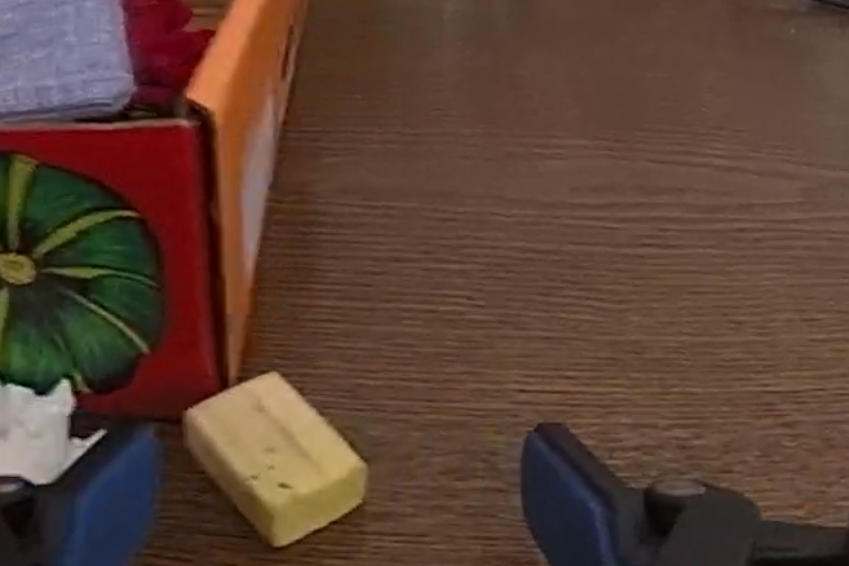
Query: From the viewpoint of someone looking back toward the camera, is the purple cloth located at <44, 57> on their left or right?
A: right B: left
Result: A
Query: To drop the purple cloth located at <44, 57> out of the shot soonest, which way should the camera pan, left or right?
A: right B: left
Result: A
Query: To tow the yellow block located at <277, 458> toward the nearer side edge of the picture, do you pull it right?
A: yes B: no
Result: B
